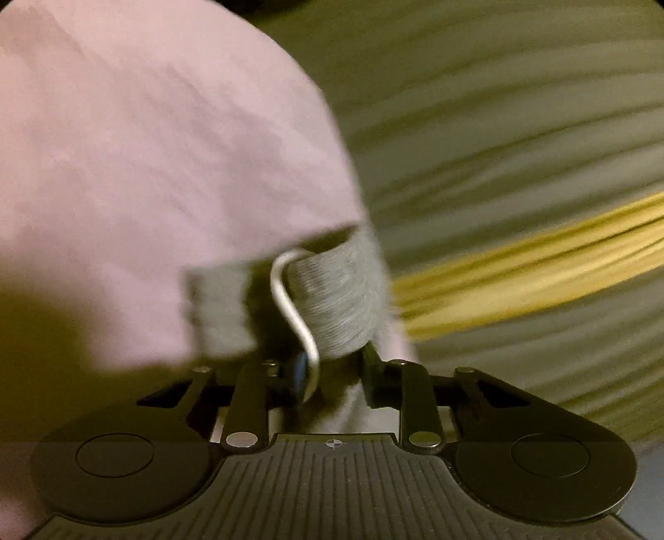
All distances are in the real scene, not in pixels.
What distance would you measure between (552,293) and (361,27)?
4.434 ft

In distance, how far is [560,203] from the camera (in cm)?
88.1

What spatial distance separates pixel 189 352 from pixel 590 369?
61.69 inches

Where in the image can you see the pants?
[340, 299]

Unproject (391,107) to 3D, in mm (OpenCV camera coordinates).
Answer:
(221, -663, 1088)

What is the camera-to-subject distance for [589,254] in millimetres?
868

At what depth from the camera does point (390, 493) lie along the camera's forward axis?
0.151 ft

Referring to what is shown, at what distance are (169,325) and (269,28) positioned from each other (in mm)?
1620

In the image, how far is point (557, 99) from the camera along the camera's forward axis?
76.1cm

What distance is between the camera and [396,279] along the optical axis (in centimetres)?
129.1

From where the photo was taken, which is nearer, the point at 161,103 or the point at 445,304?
the point at 161,103

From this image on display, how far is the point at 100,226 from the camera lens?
0.400 feet

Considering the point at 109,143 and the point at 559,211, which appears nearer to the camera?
the point at 109,143

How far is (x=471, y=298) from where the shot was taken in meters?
1.162

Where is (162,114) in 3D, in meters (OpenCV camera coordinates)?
(-0.119, -0.110, 0.167)

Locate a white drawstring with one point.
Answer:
(290,307)

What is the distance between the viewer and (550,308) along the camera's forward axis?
1.027 meters

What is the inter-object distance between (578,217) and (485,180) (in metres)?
0.389

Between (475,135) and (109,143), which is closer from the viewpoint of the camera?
(109,143)

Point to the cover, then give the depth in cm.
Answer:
[145, 166], 15.1 cm
